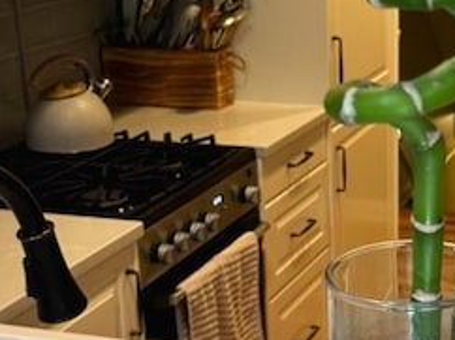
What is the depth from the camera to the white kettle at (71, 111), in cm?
268.2
